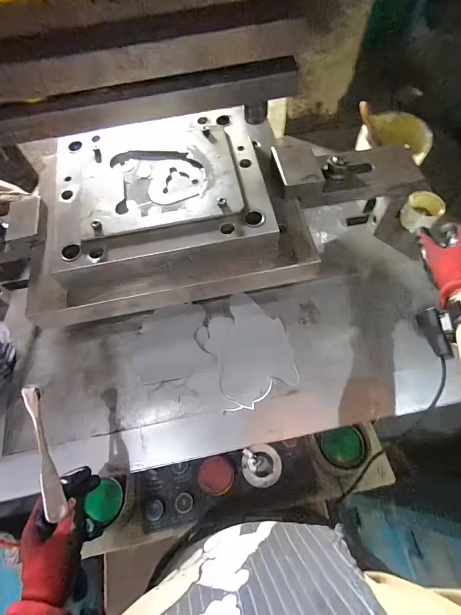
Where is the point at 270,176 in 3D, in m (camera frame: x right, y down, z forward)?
(0.070, -0.230, 0.567)

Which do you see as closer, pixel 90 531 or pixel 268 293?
pixel 90 531

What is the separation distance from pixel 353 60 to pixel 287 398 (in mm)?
738

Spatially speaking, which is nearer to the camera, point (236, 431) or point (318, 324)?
point (236, 431)

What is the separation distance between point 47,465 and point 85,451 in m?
0.143

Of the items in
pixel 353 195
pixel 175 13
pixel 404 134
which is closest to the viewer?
pixel 175 13

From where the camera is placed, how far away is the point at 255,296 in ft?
2.027

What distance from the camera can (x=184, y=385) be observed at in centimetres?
55.0

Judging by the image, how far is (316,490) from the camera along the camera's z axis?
548mm

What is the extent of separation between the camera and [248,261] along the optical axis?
481mm

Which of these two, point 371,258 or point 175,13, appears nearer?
point 175,13

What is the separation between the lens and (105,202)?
48.6cm

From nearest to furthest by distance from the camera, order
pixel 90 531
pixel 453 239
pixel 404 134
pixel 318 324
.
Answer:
pixel 90 531, pixel 453 239, pixel 318 324, pixel 404 134

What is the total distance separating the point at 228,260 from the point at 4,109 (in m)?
0.292

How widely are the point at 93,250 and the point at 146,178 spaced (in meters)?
0.148

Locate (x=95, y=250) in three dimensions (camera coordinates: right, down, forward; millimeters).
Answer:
(-191, -80, 455)

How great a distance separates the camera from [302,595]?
211mm

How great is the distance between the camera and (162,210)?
0.481m

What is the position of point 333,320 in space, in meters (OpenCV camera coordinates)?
(0.192, 0.024, 0.600)

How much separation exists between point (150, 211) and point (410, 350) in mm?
490

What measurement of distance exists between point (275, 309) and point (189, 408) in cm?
23.5

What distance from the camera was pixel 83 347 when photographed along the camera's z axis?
59.3 centimetres

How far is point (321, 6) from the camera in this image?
1.939 ft
